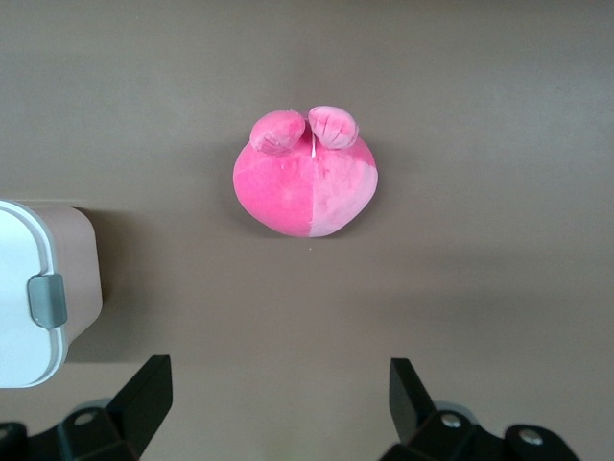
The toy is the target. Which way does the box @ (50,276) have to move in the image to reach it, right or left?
Right.
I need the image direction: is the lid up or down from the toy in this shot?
Down.
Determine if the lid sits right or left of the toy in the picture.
Left.
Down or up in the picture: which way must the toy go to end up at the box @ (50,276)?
Down.
